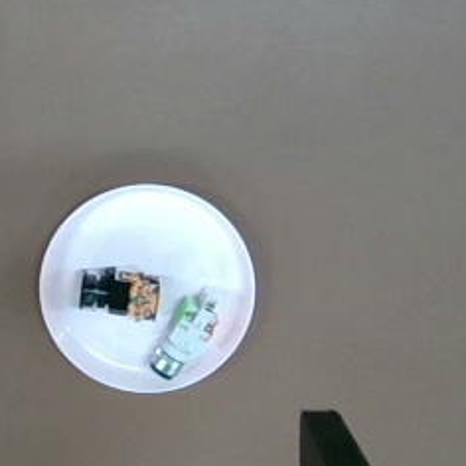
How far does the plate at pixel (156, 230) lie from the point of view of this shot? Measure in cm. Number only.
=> 66.1
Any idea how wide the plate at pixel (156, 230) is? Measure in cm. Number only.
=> 18.4
